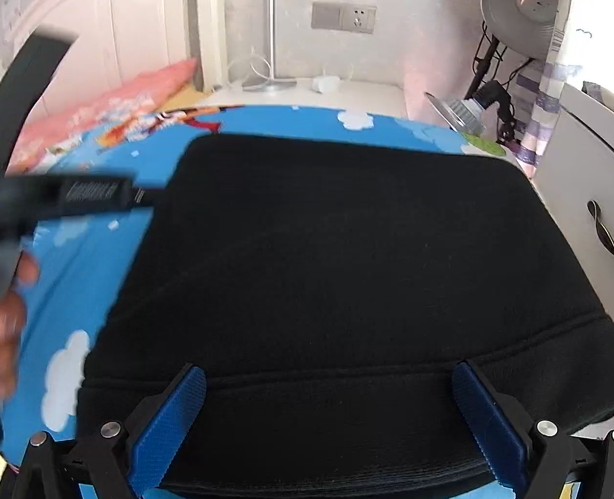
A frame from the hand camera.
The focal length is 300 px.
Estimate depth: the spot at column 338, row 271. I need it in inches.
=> 5.8
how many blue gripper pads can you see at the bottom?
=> two
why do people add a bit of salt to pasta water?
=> it seasons the pasta from the inside while it cooks.
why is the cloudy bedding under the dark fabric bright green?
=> it's actually blue, with white clouds
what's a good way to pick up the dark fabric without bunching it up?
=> pinch an edge and lift slowly
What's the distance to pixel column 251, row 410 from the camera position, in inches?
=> 4.1
